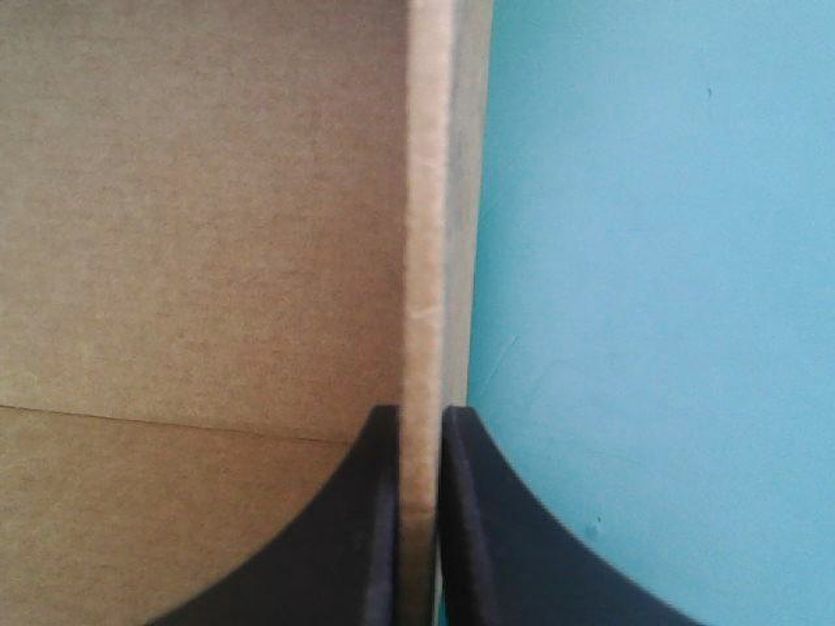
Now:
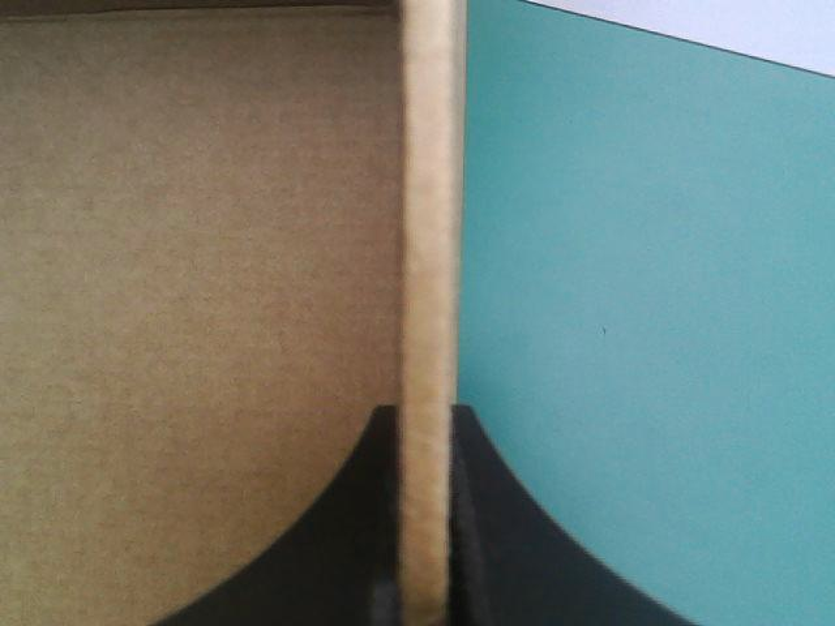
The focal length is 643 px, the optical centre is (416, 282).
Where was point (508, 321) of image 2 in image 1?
[533, 85]
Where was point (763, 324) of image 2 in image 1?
out of view
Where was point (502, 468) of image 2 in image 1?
on the gripper
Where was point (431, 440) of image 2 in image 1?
moved
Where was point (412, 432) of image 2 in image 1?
moved
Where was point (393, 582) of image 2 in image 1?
on the gripper
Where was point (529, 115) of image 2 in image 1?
out of view
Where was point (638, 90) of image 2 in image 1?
out of view
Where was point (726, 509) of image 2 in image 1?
out of view
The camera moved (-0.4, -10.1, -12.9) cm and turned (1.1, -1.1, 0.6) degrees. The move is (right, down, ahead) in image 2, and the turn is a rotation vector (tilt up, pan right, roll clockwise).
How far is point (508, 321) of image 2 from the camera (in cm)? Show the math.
In image 1: (533, 85)
Lens distortion: small
With the camera's turn undone = (533, 85) rotated by (-1.1, 1.1, -0.6) degrees = (543, 96)
Parallax in y = 96 - 321 = -225 px
Pixels from centre = 96 - 282 = -186 px
Depth = (focal length * move down - pixels from centre * move ahead) / parallax = (643 * (-10.1) - (-186) * (-12.9)) / (-225) = (-6494.3 - 2399.4) / (-225) = -8893.7 / (-225) = 39.5 cm
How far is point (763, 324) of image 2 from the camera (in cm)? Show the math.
In image 1: out of view, so can't triangulate
Depth by eye ≈ 37.7 cm
